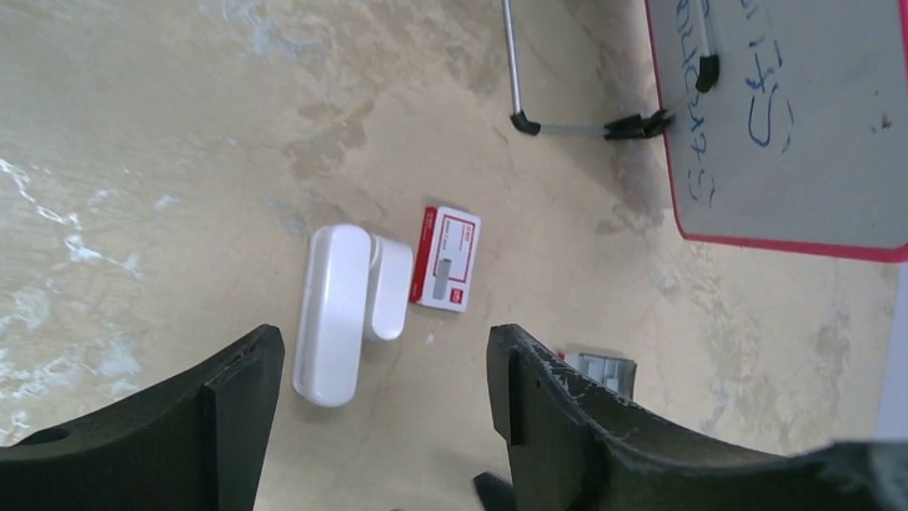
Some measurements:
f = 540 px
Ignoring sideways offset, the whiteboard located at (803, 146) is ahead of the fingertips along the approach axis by 12.2 cm.
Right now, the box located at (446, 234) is 22.4 cm from the gripper tips.
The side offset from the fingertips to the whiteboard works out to 18.8 cm to the right.
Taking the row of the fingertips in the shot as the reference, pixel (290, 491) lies below it.
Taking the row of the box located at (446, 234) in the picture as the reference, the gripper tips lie below it.
